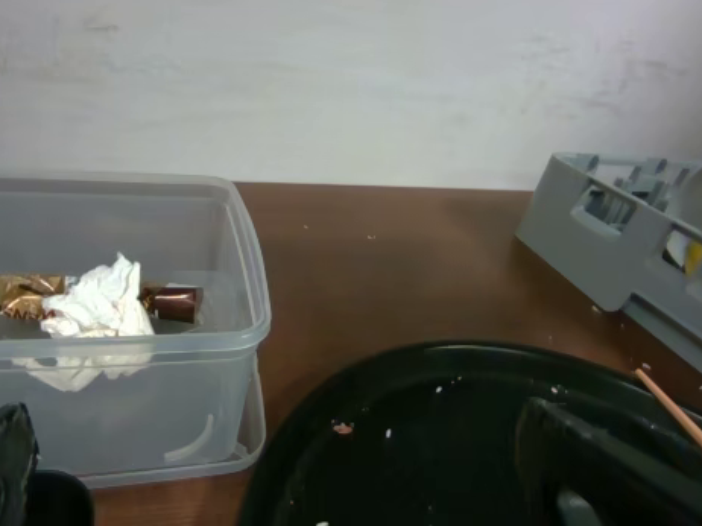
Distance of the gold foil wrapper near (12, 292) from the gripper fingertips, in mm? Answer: Approx. 305 millimetres.
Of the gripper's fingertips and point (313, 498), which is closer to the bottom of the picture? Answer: Point (313, 498).
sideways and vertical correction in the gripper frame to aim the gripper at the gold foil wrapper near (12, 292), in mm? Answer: Left by 184 millimetres, then down by 102 millimetres.
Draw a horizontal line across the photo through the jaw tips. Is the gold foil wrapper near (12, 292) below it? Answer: No.
